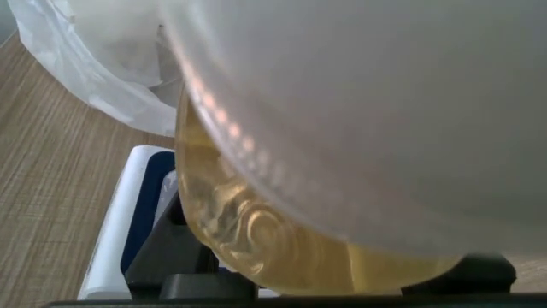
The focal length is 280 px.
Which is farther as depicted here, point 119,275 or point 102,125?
point 102,125

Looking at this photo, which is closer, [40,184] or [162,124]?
[40,184]

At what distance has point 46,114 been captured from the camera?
214 millimetres

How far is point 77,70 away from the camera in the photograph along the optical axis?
0.246 m

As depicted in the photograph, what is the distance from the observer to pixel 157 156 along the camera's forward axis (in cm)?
21.6

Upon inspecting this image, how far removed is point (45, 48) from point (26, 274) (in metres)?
0.197

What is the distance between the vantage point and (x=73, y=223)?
17.8 cm

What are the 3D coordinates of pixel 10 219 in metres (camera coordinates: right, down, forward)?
(-0.157, 0.040, 0.165)

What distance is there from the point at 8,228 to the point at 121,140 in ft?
0.299

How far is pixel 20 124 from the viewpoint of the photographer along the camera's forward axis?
201mm

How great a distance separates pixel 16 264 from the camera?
6.07 inches

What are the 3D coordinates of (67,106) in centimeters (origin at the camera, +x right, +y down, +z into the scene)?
(-16.9, -3.8, 22.6)

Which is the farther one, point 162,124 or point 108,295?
point 162,124

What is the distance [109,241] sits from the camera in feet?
0.570

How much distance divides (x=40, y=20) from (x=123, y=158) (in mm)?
149

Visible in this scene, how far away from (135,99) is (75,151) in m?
0.061

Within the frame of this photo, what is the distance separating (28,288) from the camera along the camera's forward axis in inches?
5.93

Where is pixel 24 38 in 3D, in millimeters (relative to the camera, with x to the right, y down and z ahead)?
(-222, -102, 246)

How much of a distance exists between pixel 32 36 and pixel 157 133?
14.4 centimetres

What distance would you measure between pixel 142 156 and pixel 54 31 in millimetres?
141

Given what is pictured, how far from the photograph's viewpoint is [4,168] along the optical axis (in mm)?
180
